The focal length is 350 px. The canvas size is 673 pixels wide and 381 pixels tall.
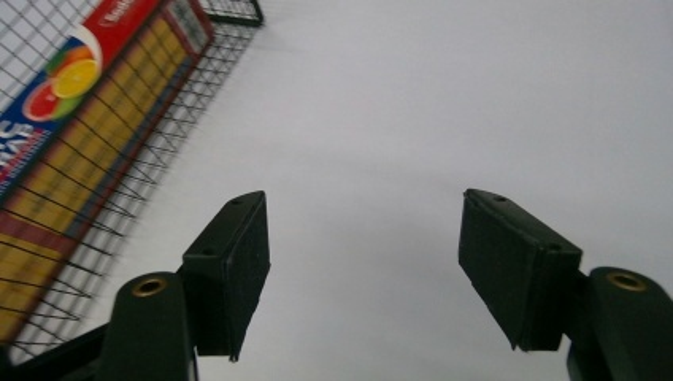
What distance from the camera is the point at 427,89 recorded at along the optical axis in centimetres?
24.5

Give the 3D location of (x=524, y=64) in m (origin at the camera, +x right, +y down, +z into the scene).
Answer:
(0.135, -0.090, 0.245)

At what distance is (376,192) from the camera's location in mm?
215

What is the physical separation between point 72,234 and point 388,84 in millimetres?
234

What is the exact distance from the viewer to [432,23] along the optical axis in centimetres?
27.4

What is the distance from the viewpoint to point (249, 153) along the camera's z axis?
0.241m

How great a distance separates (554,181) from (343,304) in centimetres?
14.4

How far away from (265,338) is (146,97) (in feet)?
0.627

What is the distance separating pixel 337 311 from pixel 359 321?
13 millimetres

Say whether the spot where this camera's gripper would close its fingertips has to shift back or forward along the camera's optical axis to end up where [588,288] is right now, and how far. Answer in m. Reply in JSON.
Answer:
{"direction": "back", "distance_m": 0.050}

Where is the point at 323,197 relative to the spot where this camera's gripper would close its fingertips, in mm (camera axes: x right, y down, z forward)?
(-17, -2, 106)

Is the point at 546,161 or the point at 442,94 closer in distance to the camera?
the point at 546,161

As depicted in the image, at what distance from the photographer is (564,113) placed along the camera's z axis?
0.223 metres

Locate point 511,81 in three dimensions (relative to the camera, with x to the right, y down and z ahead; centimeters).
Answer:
(12.3, -7.6, 23.9)

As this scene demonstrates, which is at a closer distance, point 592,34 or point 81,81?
point 81,81

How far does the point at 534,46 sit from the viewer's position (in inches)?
9.86

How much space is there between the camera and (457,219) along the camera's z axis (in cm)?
20.2

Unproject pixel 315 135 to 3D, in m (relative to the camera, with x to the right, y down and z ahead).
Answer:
(-0.015, -0.038, 0.241)

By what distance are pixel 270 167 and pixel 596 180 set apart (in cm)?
20.0

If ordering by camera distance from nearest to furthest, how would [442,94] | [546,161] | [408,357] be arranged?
[408,357], [546,161], [442,94]

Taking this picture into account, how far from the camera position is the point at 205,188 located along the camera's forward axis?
234mm

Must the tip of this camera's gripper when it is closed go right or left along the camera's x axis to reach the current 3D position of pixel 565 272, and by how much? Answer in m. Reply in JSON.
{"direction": "right", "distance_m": 0.035}

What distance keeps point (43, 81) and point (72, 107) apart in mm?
34

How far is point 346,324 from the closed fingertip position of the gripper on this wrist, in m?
0.097

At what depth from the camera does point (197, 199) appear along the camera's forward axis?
231mm

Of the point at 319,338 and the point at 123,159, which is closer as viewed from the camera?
the point at 319,338

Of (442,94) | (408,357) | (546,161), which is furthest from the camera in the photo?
(442,94)
